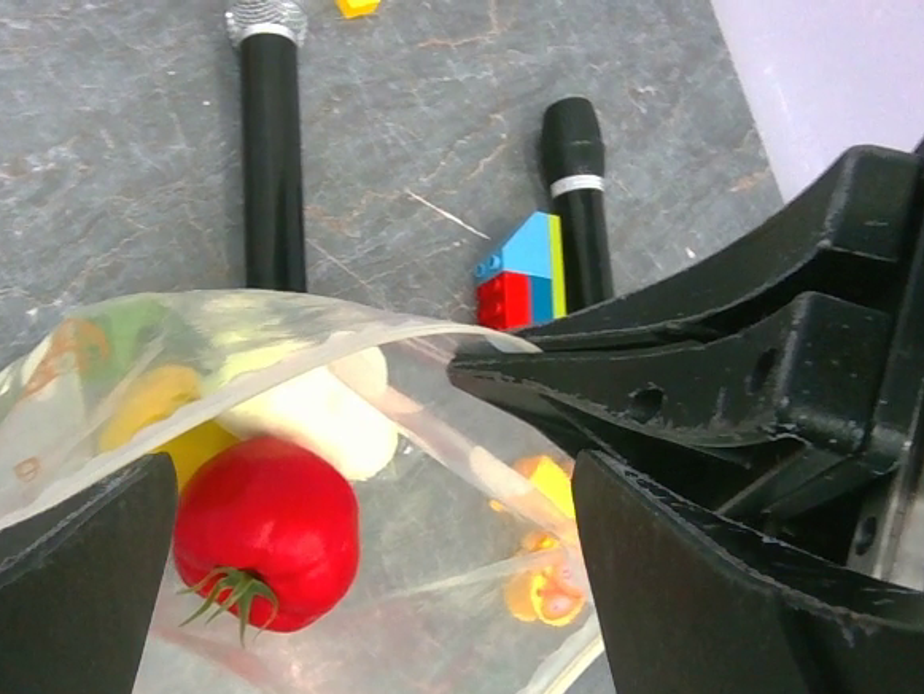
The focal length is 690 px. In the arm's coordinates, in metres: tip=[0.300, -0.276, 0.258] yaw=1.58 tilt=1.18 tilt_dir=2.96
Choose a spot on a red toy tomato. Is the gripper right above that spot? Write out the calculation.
Red toy tomato: at (266, 518)
Spot straight below the gripper: (240, 512)
Error right in the picture: about 0.009 m
Error up in the picture: about -0.002 m
Picture right, in the arm's axes = (cos(yaw), sin(yaw)) = (cos(1.58), sin(1.58)) = (-0.009, 1.000)
Picture up, in the arm's axes = (-sin(yaw), cos(yaw)) = (-1.000, -0.009)
Move = error right * picture right + error up * picture up = 0.009 * (-0.009, 1.000) + (-0.002) * (-1.000, -0.009) = (0.002, 0.009) m
Goal = tip + move = (0.300, -0.276) + (0.002, 0.009) = (0.302, -0.267) m
Distance to move = sqrt(0.002^2 + 0.009^2) = 0.009 m
Lined up (within 0.02 m)? 0.009 < 0.02, so yes
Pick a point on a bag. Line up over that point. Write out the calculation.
Bag: at (425, 675)
Spot straight below the gripper: (240, 512)
Error right in the picture: about 0.138 m
Error up in the picture: about -0.083 m
Picture right, in the arm's axes = (cos(yaw), sin(yaw)) = (cos(1.58), sin(1.58)) = (-0.009, 1.000)
Picture up, in the arm's axes = (-sin(yaw), cos(yaw)) = (-1.000, -0.009)
Move = error right * picture right + error up * picture up = 0.138 * (-0.009, 1.000) + (-0.083) * (-1.000, -0.009) = (0.082, 0.139) m
Goal = tip + move = (0.300, -0.276) + (0.082, 0.139) = (0.382, -0.137) m
Distance to move = sqrt(0.082^2 + 0.139^2) = 0.161 m
Lined up before the move (within 0.02 m)? 0.161 >= 0.02, so no
